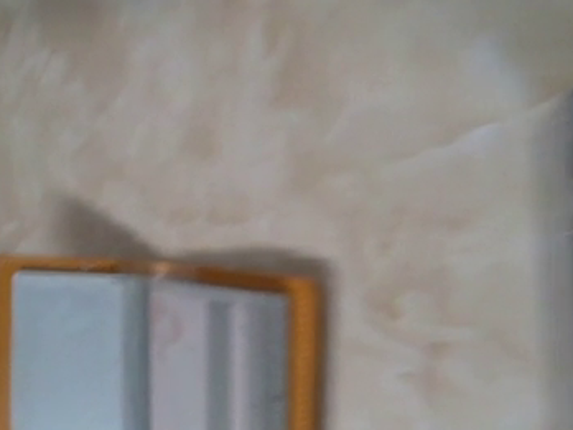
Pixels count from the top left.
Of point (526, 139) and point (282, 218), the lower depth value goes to point (526, 139).
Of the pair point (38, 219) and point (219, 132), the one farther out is point (38, 219).
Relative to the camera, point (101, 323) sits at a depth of twenty-six centimetres.
